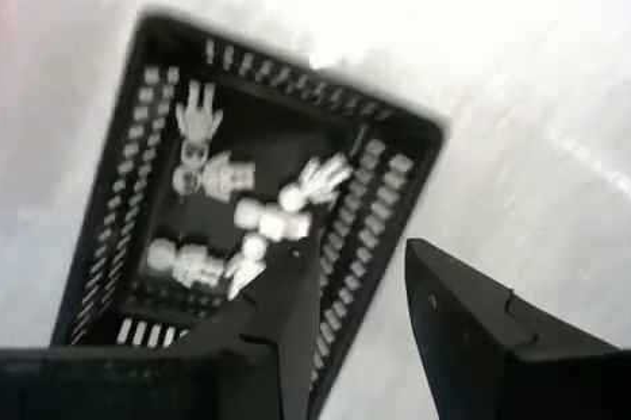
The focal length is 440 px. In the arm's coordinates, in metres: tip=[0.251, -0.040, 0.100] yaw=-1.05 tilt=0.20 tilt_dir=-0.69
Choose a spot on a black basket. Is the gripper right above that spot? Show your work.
Black basket: pixel (300, 116)
Going straight down, the gripper lands at: (307, 165)
Error right in the image: about -0.002 m
Error up in the image: about 0.022 m
Image right, in the arm's axes = (cos(yaw), sin(yaw)) = (cos(-1.05), sin(-1.05)) = (0.498, -0.867)
Image up, in the arm's axes = (-sin(yaw), cos(yaw)) = (0.867, 0.498)
Move = error right * image right + error up * image up = -0.002 * (0.498, -0.867) + 0.022 * (0.867, 0.498) = (0.018, 0.013) m
New position = tip + move = (0.251, -0.040) + (0.018, 0.013) = (0.269, -0.027) m
Length of the move = sqrt(0.018^2 + 0.013^2) = 0.022 m
Lined up (within 0.02 m)? 0.022 >= 0.02, so no
